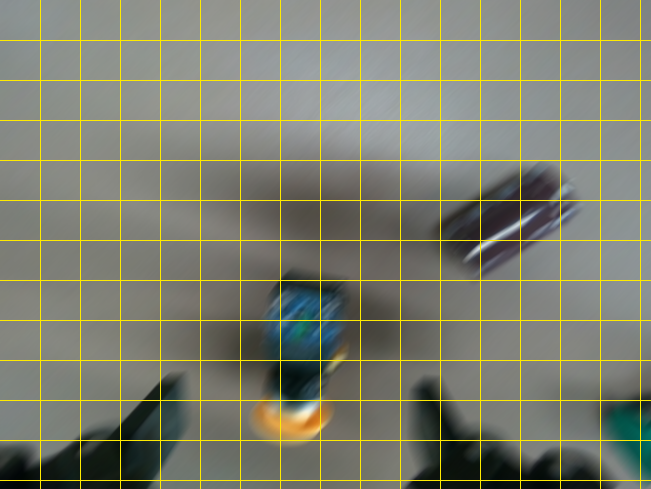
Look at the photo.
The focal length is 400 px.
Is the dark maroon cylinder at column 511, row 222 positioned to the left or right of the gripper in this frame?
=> Right.
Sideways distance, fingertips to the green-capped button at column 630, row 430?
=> 170 millimeters to the right.
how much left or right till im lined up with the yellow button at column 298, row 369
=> 4 millimeters to the left.
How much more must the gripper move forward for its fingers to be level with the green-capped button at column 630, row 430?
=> 35 millimeters.
